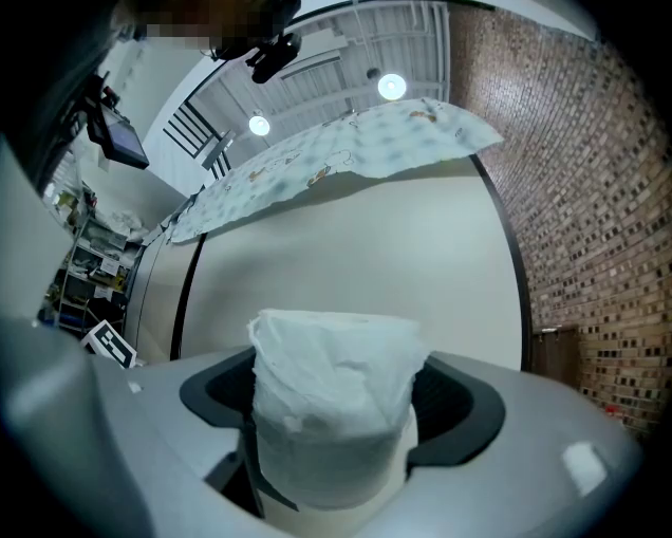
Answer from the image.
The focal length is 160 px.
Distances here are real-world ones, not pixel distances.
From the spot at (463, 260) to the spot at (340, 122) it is 56.2 centimeters.
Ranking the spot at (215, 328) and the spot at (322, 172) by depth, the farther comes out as the spot at (215, 328).
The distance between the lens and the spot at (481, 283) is 16.4 centimeters.
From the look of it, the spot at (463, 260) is 18.3 centimeters from the camera.
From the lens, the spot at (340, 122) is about 42.4 centimeters away.
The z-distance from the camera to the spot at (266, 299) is 29.4 centimeters.
